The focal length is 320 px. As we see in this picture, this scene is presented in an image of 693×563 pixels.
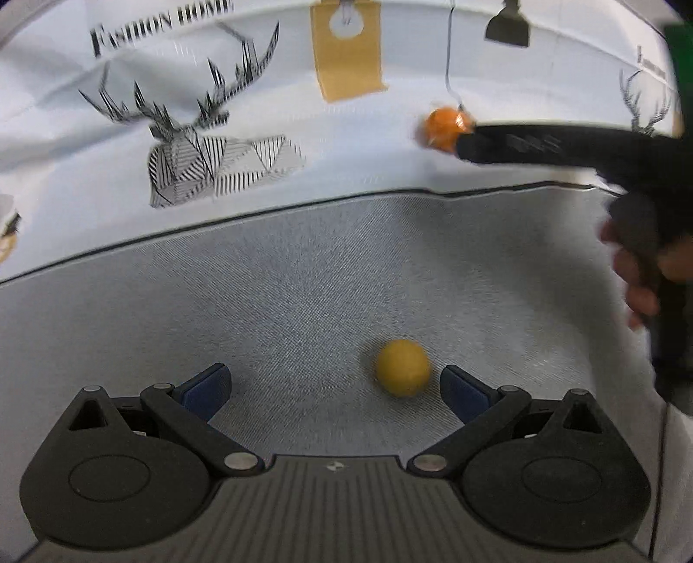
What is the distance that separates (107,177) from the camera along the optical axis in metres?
0.212

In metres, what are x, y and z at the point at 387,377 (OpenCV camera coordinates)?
(0.023, 0.040, 0.142)

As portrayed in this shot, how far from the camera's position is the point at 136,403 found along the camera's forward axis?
0.271 ft

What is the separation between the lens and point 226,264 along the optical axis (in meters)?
0.181

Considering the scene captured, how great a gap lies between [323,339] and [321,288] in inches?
1.15

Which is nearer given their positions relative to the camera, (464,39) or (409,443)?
(409,443)

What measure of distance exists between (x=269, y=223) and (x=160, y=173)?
110 mm

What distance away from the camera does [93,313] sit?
16.4 cm

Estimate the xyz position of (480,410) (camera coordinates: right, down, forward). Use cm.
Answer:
(4.9, 4.2, 9.9)

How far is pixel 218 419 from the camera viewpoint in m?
0.141

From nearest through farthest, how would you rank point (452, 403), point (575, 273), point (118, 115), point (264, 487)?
point (264, 487) < point (452, 403) < point (575, 273) < point (118, 115)

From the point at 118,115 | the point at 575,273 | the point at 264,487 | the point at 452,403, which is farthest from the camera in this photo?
the point at 118,115

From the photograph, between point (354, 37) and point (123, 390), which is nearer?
point (123, 390)

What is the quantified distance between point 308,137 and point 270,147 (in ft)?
0.101

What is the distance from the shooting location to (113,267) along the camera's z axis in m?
0.180

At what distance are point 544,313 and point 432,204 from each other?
0.331ft

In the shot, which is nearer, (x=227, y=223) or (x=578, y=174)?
(x=227, y=223)

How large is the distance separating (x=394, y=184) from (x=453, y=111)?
88 millimetres

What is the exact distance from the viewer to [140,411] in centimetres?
7.9

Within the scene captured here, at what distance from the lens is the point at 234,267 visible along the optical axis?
0.588 ft

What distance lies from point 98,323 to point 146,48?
218 mm

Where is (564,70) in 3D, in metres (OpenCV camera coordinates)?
(0.253, -0.245, 0.228)

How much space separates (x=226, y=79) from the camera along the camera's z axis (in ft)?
0.711
